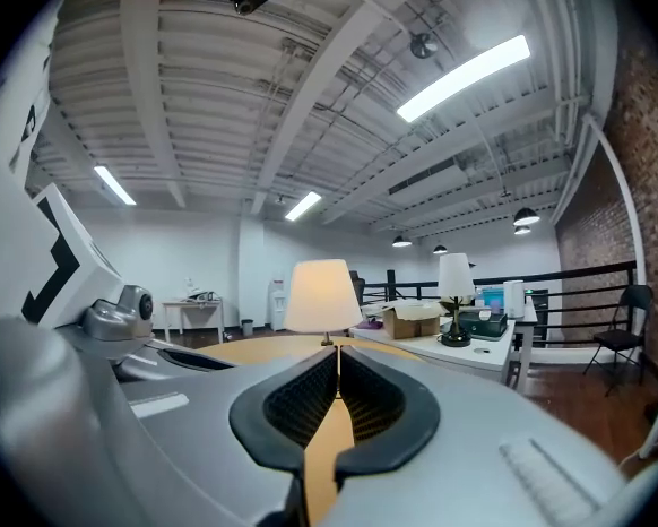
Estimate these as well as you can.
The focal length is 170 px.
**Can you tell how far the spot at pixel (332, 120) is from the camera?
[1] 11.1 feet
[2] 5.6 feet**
2

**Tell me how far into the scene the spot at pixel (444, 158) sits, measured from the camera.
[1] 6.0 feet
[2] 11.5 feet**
1

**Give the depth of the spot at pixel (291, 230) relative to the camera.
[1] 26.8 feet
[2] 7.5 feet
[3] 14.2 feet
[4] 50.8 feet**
3

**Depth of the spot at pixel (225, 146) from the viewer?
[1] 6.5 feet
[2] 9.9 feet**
1

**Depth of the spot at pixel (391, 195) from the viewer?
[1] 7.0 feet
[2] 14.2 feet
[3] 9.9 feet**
3

